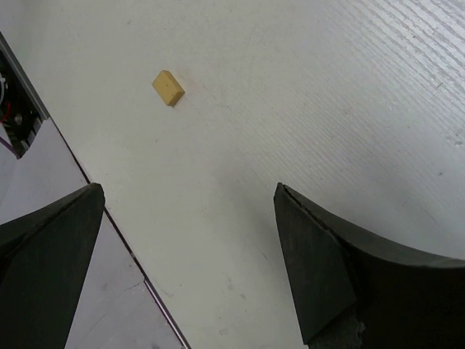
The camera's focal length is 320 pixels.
Q1. Is the tan eraser @ (168,87) small enough across to fit a 9.9 mm opening? Write 1 for yes and 0 for no.
A1. 0

Q2. How long is the tan eraser @ (168,87) physically? Use mm.
A2. 35

